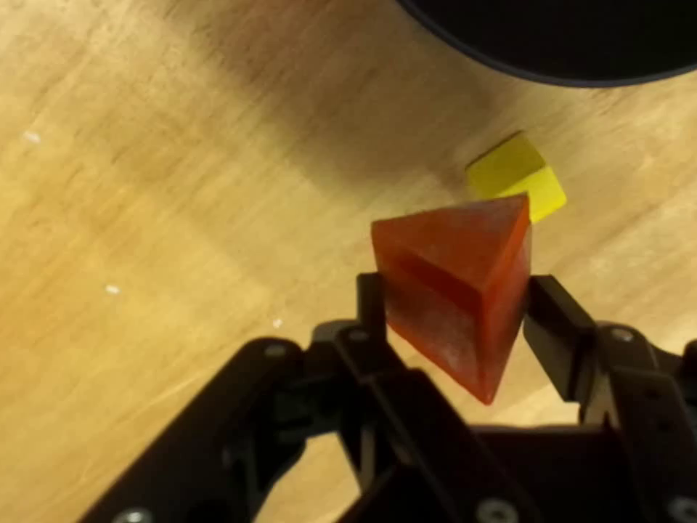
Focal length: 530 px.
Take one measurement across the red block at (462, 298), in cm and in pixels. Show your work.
Physical size: about 5.6 cm
Edge pixels: (447, 207), (480, 400)
Apparent size = sqrt((480 - 447)^2 + (400 - 207)^2) = 196 px
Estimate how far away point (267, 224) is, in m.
0.23
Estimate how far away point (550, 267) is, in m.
0.26
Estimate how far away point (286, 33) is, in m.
0.19
